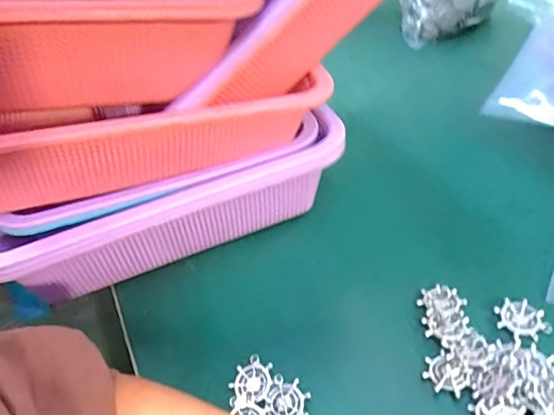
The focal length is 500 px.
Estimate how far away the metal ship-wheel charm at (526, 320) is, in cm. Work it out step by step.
Opposite edges: (496, 325), (550, 325)
Physical size ≈ 3.8 cm
Size in pixels = 550 - 496 = 54 px
Distance = focal length · physical size / size in pixels = 500 · 3.8 / 54 = 35.2 cm
